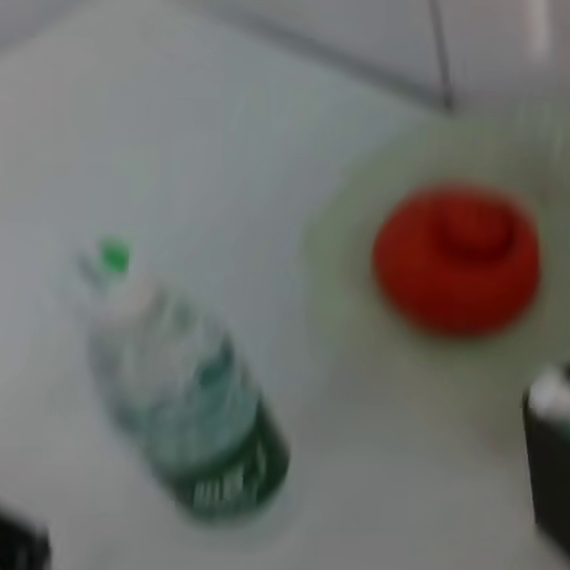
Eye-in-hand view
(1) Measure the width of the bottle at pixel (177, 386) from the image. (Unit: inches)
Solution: around 2.1 inches
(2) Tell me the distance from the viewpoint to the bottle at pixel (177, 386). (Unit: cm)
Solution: around 32.4 centimeters
